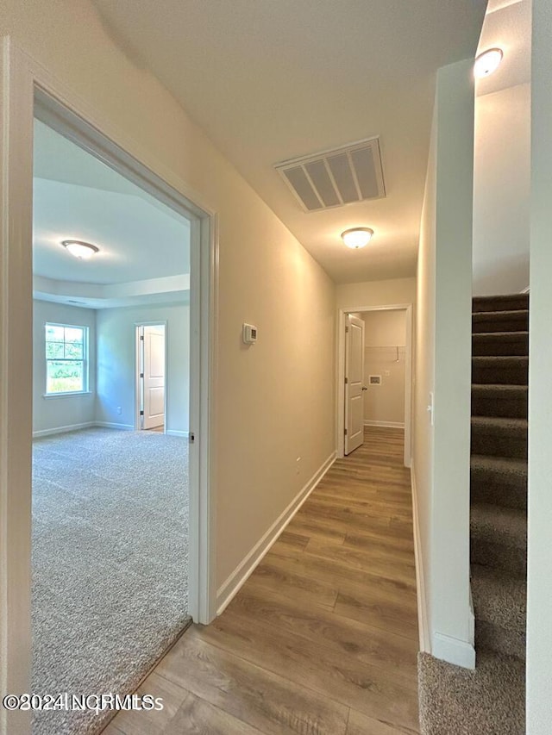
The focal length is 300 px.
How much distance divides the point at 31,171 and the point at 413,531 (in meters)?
2.98

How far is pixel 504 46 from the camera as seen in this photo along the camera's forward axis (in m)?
1.73

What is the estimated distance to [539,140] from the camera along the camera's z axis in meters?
0.50

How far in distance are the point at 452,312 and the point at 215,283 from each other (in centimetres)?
110

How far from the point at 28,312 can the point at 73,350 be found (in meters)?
6.10

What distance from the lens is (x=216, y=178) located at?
5.24 ft

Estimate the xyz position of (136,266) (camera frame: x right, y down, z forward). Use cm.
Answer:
(-202, -146, 431)

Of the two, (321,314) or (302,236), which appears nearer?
(302,236)

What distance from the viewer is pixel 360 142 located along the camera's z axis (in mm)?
1562

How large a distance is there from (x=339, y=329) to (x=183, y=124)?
3224mm

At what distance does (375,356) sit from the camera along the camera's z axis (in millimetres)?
6512

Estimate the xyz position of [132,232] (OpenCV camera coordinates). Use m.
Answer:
(-1.52, -1.43, 3.15)

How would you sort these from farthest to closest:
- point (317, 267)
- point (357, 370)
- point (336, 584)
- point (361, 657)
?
point (357, 370) → point (317, 267) → point (336, 584) → point (361, 657)

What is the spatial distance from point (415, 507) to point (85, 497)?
10.1 feet

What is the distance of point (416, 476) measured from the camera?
2.80 metres

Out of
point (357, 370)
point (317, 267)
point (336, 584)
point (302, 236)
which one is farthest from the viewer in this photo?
point (357, 370)

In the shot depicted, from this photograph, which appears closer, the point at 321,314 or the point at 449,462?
the point at 449,462

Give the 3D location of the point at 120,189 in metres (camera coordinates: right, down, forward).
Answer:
(-1.10, -1.26, 2.10)

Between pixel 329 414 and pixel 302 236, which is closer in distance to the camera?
pixel 302 236

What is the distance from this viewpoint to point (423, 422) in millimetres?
2002

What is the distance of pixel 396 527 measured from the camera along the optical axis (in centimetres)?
240

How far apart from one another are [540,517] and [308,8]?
1548mm

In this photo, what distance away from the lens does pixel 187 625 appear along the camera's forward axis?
1.50m
